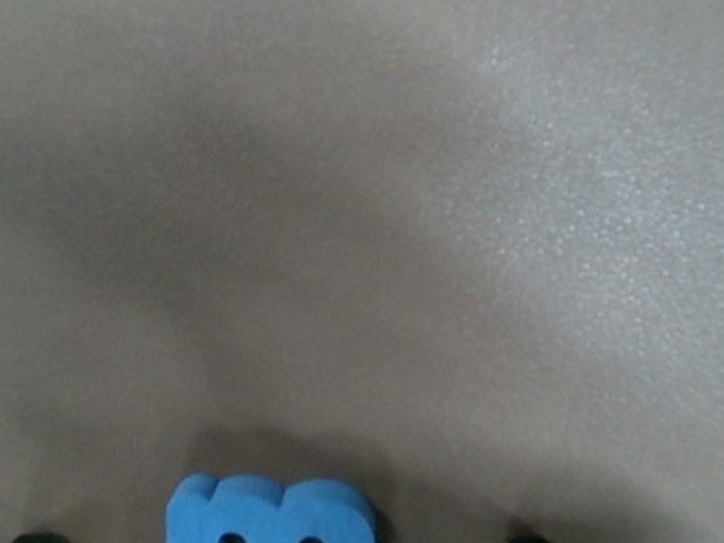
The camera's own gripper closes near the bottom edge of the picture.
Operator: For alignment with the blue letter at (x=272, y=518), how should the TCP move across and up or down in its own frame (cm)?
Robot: 0.1 centimetres left, then 2.0 centimetres up
